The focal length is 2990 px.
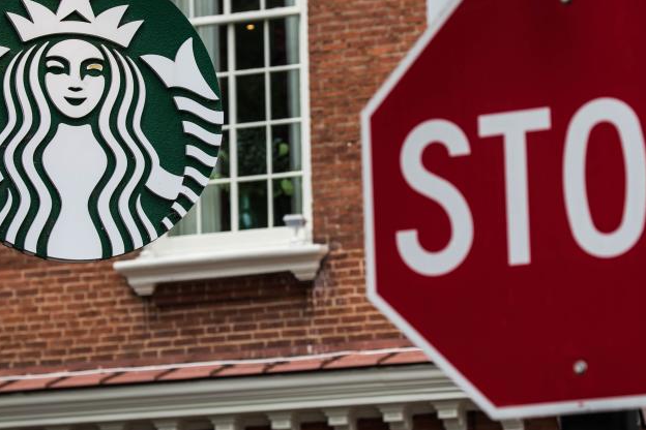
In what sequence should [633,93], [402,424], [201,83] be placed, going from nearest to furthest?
[633,93], [201,83], [402,424]

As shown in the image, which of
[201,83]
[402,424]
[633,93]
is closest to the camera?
[633,93]

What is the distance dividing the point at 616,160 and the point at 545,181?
137 millimetres

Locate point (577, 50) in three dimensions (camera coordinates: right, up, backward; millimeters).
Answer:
(391, 254, -4606)

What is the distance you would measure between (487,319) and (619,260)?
0.81 feet

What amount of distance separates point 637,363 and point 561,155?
354 millimetres

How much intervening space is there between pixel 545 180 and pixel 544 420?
1784 centimetres

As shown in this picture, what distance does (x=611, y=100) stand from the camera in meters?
4.51

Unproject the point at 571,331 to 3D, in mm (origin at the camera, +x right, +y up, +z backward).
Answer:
(372, -174, -4473)

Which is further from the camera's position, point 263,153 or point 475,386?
point 263,153

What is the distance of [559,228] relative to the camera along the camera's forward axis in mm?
4507

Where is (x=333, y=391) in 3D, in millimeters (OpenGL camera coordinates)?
(82, -1333, -22596)

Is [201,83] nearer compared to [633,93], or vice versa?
[633,93]

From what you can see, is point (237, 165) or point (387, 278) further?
point (237, 165)

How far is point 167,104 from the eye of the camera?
1253cm

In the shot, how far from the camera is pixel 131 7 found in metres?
12.6

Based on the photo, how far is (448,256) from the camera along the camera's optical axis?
463 cm

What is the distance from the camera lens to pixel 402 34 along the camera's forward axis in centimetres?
2352

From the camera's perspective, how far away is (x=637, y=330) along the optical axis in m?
4.41

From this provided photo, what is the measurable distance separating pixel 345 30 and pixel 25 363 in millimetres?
3835

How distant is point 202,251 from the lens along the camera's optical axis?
2390 cm

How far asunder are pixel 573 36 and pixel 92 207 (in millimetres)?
7750

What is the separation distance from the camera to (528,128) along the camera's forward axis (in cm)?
459
